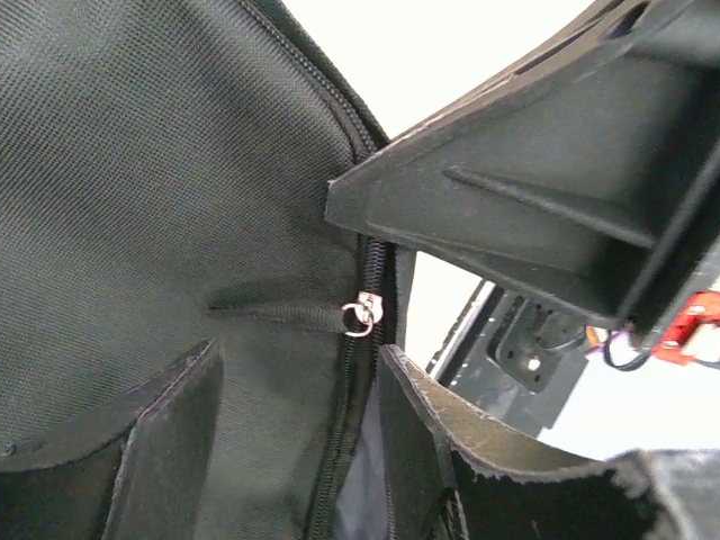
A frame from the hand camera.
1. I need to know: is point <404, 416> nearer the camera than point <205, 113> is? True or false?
true
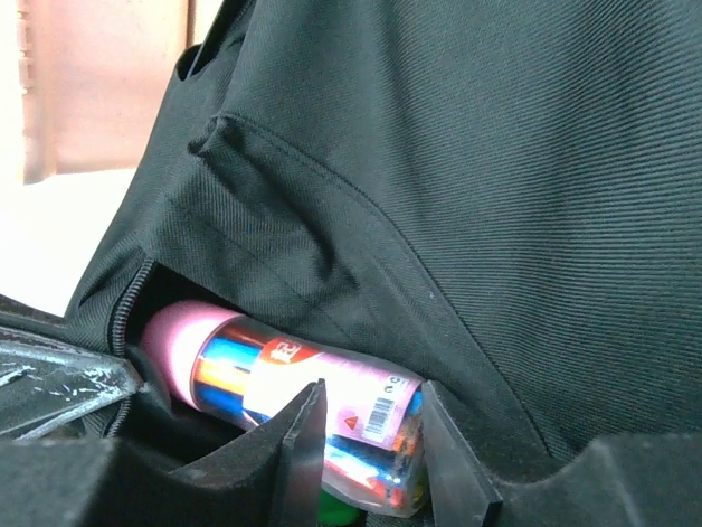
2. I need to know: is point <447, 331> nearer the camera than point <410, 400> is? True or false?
false
